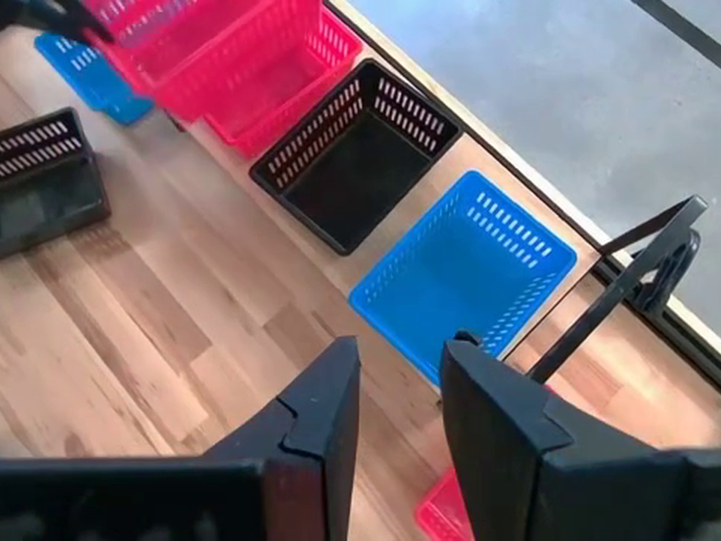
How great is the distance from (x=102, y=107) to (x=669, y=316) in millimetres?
605

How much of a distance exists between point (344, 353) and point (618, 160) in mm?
1553

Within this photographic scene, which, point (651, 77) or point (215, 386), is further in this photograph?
point (651, 77)

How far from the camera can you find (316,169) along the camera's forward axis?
46.8 centimetres

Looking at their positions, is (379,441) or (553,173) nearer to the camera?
(379,441)

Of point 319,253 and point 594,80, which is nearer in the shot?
point 319,253

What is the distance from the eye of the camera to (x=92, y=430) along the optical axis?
0.44 m

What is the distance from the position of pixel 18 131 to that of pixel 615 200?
1.39 meters

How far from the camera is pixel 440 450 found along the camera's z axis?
0.45 m

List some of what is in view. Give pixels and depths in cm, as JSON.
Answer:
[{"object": "blue basket", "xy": [469, 278], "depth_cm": 44.6}, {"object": "black basket", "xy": [355, 158], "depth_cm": 47.2}]

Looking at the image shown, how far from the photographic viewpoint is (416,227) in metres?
0.39

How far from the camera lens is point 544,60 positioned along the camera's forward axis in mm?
1493

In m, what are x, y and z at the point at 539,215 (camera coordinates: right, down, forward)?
(0.167, -0.051, 0.456)

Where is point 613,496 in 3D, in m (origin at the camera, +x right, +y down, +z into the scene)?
(0.025, 0.022, 0.048)

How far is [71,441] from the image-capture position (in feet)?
1.42

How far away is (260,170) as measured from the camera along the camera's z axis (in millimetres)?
416

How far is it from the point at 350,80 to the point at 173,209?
8.62 inches

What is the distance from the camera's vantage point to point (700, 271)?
4.385ft
